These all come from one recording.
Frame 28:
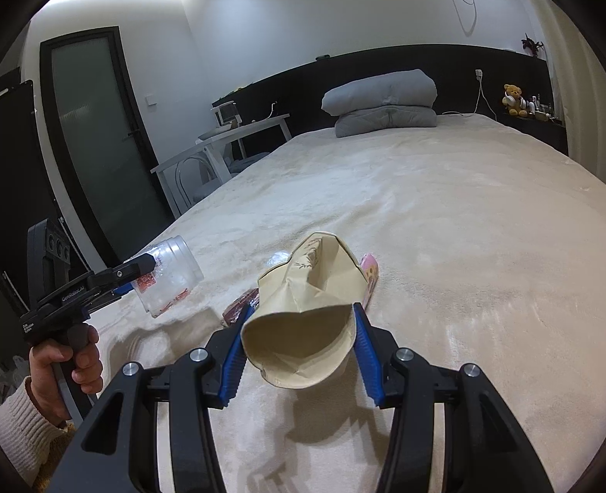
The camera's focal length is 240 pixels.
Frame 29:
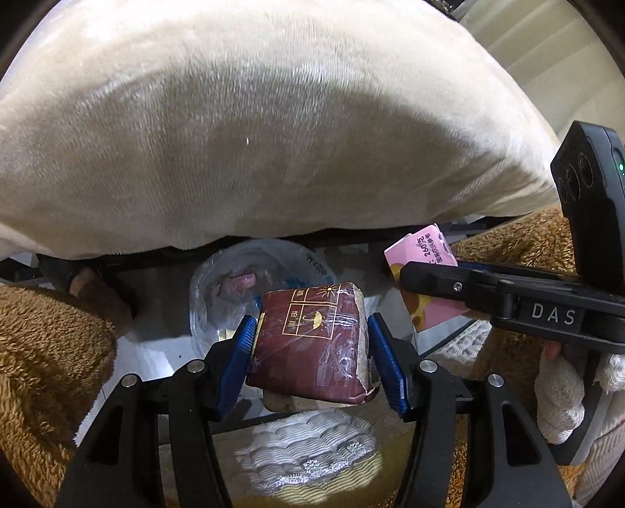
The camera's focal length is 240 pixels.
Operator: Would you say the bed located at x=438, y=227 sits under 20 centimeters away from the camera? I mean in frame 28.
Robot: no
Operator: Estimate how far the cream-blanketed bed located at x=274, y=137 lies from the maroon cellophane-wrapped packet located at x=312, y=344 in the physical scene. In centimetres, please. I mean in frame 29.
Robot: about 9.2 centimeters
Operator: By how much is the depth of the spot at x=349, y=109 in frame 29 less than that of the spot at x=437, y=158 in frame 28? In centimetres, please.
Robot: 44.8 centimeters
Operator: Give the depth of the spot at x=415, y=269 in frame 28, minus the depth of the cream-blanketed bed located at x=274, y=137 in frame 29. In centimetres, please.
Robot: 15.2 centimeters
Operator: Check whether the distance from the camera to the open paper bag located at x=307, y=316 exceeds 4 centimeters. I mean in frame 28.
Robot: yes
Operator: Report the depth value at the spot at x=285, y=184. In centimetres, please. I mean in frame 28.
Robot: about 68.9 centimeters
